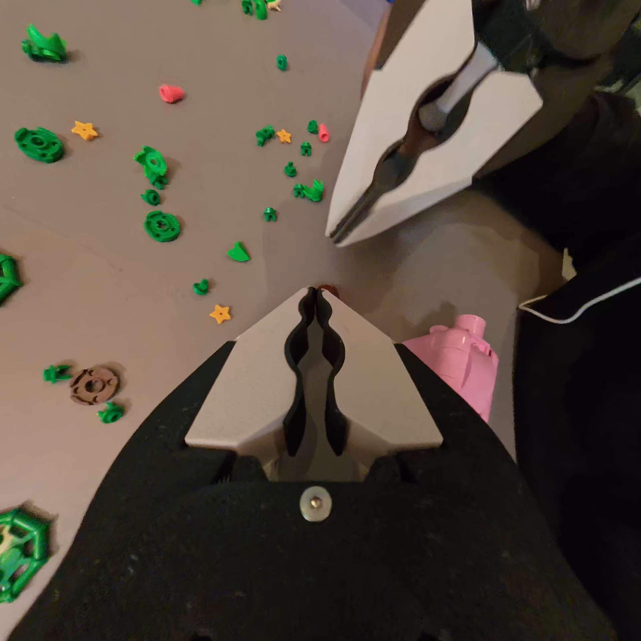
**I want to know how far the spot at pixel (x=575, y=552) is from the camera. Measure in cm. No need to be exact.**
16 cm

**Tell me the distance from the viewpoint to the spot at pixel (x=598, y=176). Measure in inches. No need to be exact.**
9 in

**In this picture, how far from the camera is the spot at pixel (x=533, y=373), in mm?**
208 mm

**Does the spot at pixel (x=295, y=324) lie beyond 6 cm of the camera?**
yes

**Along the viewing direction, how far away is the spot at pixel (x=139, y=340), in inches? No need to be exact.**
5 in

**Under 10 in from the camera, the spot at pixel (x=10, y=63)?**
yes

